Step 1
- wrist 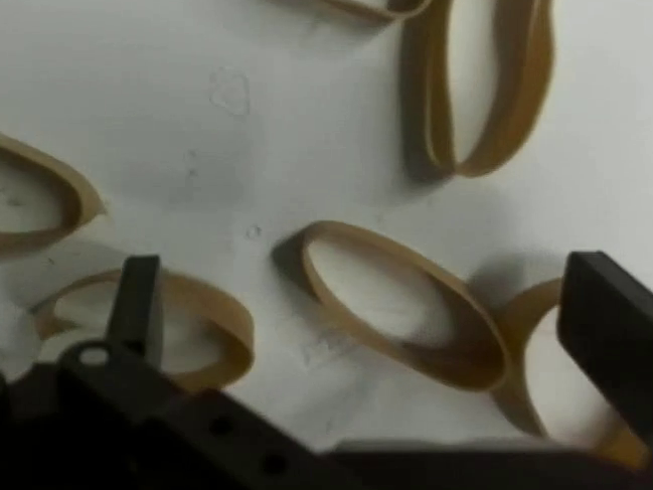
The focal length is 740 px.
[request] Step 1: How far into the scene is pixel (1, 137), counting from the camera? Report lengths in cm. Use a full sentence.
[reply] The scene depth at pixel (1, 137) is 17 cm.
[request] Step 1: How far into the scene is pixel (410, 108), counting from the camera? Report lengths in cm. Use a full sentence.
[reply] From the look of it, pixel (410, 108) is 17 cm from the camera.
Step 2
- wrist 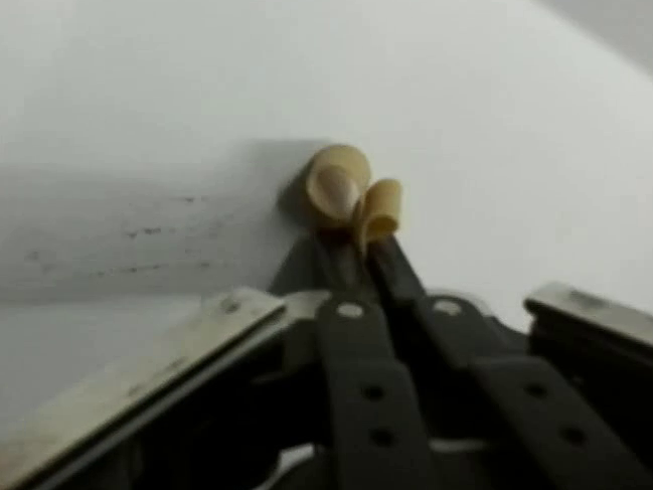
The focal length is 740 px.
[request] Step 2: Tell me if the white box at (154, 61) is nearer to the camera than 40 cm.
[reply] yes
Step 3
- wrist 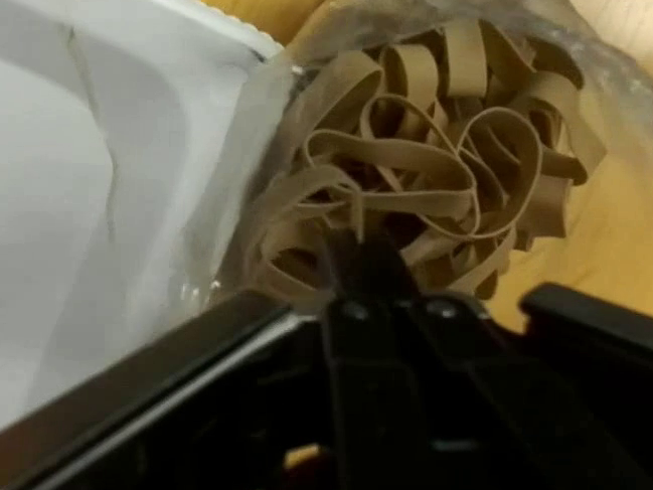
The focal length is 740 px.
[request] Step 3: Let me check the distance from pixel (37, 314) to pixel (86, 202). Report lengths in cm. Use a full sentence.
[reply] The direct distance between pixel (37, 314) and pixel (86, 202) works out to 4 cm.
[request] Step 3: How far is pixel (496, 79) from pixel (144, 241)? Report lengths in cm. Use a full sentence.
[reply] The real-world distance between pixel (496, 79) and pixel (144, 241) is approximately 13 cm.
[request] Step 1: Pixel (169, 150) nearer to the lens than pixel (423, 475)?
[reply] no
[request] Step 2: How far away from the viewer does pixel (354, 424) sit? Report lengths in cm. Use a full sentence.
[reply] Pixel (354, 424) is at a depth of 9 cm.
